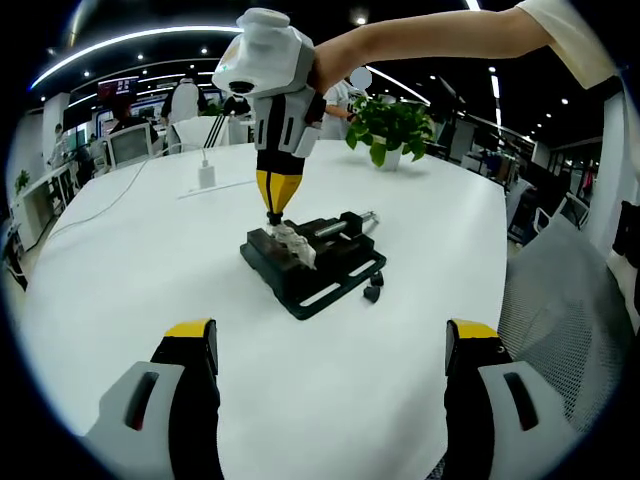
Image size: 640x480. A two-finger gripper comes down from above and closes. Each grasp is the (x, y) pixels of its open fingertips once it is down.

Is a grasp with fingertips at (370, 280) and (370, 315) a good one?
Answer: No

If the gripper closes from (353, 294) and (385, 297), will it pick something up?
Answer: Yes

